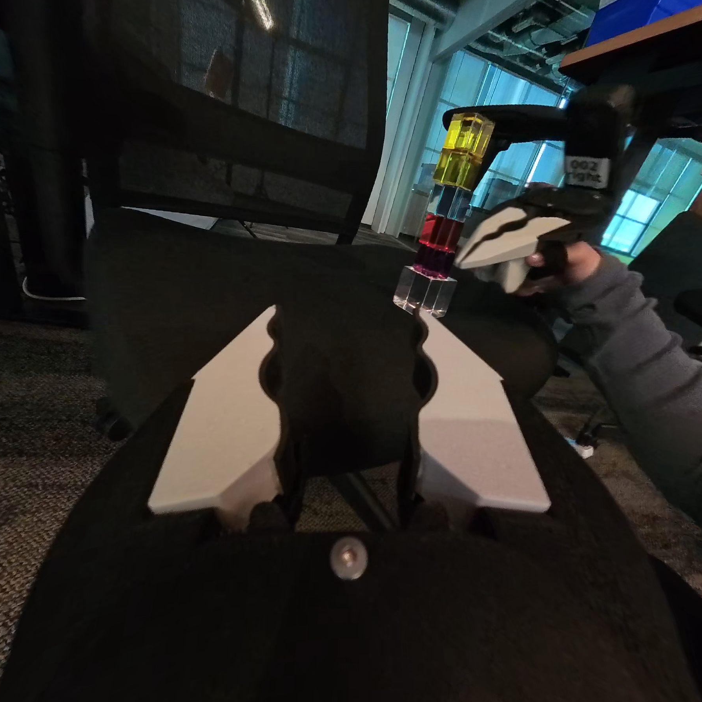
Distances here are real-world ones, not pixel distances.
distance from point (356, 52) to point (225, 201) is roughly 34.8 centimeters
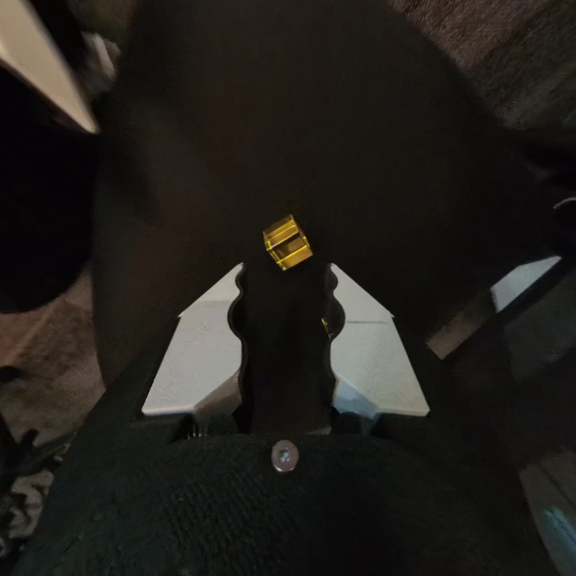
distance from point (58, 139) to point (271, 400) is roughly 50.5 centimeters
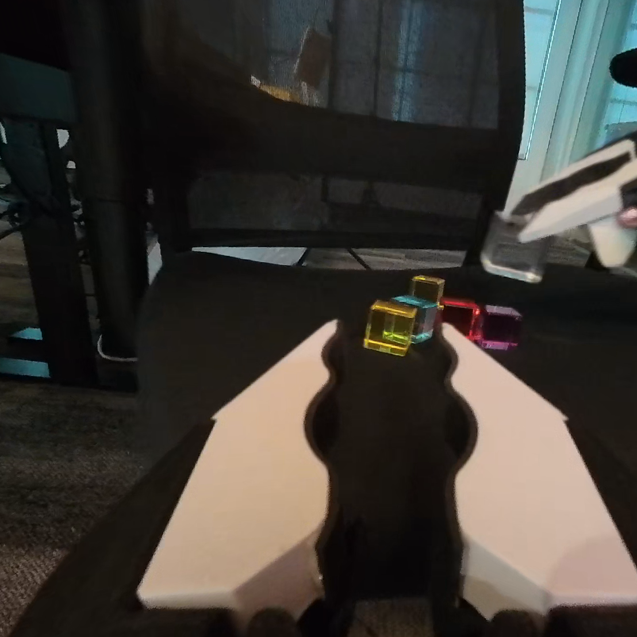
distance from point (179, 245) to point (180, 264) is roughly 19.6 centimeters
